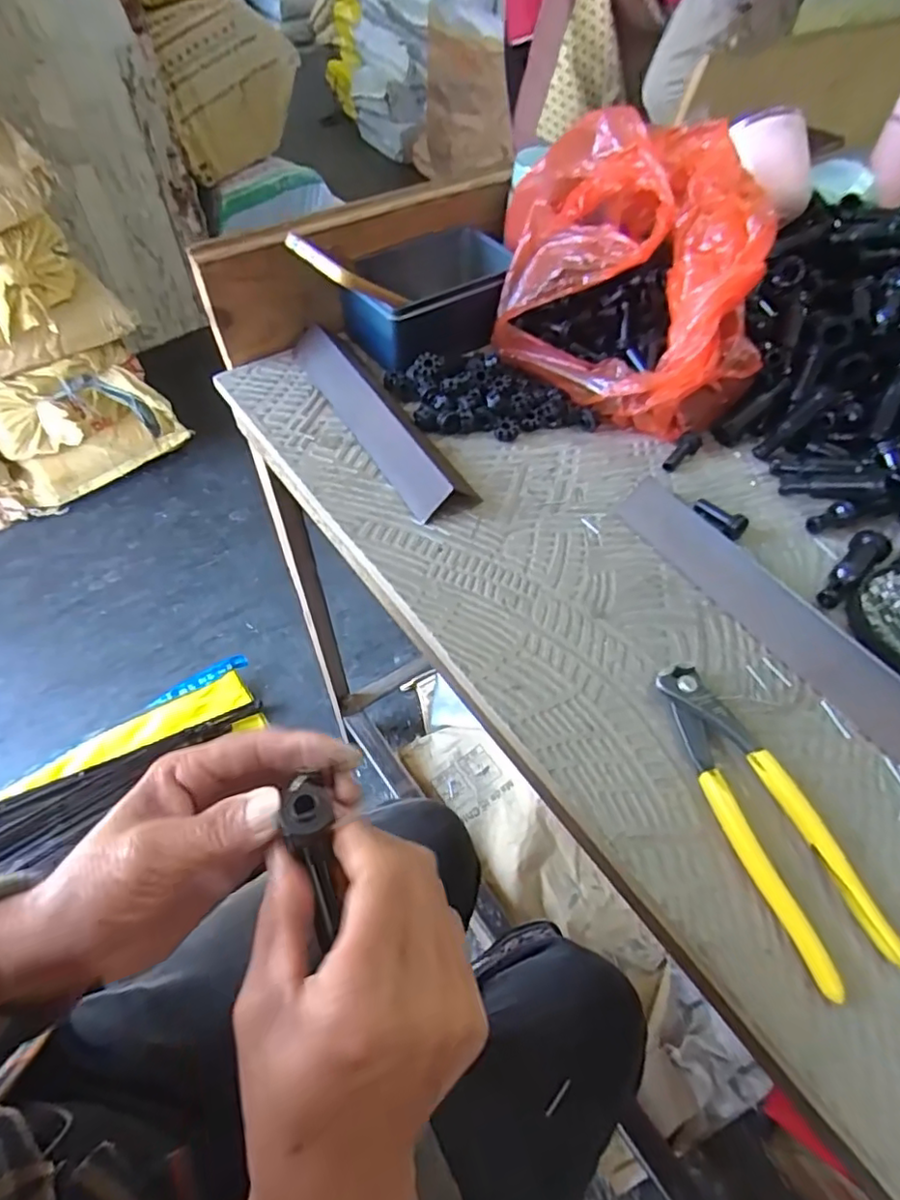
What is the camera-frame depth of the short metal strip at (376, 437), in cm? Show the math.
Edges: (302, 337), (444, 503)
Physical size parallel to the image plane ≈ 17.4 cm
Size in the image = sqrt((444 - 302)^2 + (503 - 337)^2) = 218 px
Focal length ≈ 610 px
Distance from the camera = focal length * physical size / size in the image = 610 * 17.4 / 218 = 48.7 cm
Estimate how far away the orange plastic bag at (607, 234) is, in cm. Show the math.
Edges: (634, 110), (634, 431)
Physical size parallel to the image plane ≈ 25.7 cm
Size in the image = 431 - 110 = 321 px
Distance from the camera = focal length * physical size / size in the image = 610 * 25.7 / 321 = 48.8 cm
